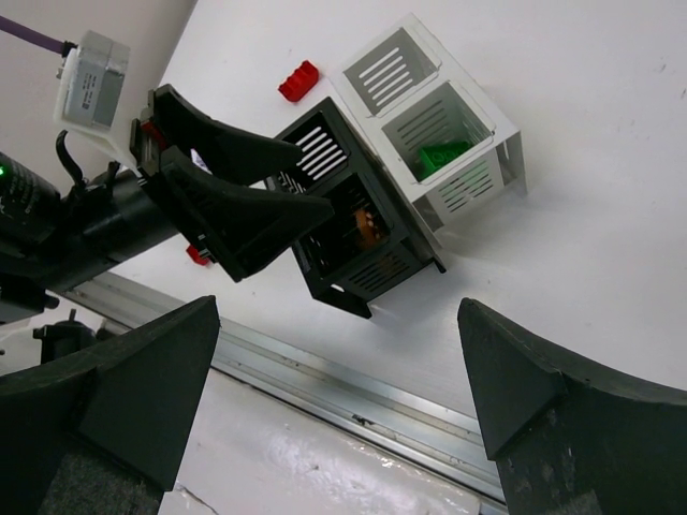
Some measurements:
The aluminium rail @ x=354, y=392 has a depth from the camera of 0.481 meters.
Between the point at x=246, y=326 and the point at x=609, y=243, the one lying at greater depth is the point at x=246, y=326.
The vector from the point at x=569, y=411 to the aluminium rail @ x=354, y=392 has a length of 0.431 meters.
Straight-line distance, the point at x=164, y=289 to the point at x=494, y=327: 0.629 meters.
